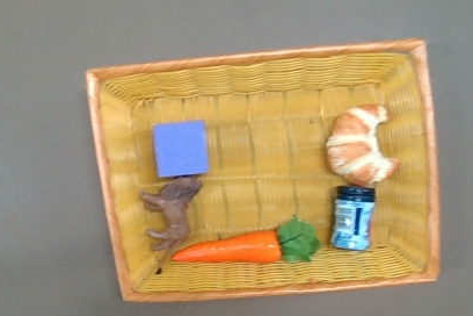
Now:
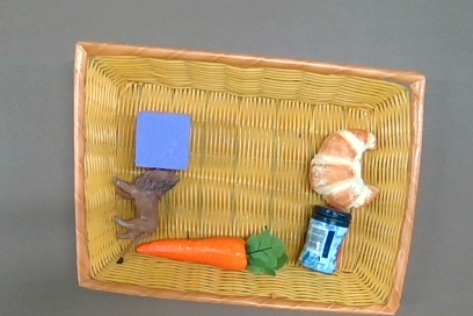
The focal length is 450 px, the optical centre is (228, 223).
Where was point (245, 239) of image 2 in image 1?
[275, 231]
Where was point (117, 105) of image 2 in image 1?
[132, 123]
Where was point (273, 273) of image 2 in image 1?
[307, 259]
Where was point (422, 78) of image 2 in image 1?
[422, 43]
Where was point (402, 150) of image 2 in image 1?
[415, 117]
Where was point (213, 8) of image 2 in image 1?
[208, 16]
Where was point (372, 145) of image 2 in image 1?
[384, 118]
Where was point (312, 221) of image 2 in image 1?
[338, 202]
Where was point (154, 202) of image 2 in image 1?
[182, 209]
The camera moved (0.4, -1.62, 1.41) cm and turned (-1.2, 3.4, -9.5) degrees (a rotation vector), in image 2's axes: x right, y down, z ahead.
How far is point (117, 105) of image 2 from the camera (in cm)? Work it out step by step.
Same point in image 1: (132, 123)
Lens distortion: small
Corrected for the turn = (132, 123) rotated by (1.2, -3.4, 9.5) degrees = (122, 95)
Shift in y = 95 - 105 = -10 px
Pixels from centre = 95 - 223 = -128 px
Depth = (focal length · move down - pixels from centre · move ahead) / shift = (450 · (-1.62) - (-128) · 1.41) / (-10) = (-729 - (-180.48)) / (-10) = -548.52 / (-10) = 54.9 cm
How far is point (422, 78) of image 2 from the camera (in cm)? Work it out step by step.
Same point in image 1: (422, 43)
Lens distortion: small
Corrected for the turn = (422, 43) rotated by (1.2, -3.4, 9.5) degrees = (420, 69)
Shift in y = 69 - 78 = -9 px, too small to triangulate
Depth by eye ≈ 49.6 cm
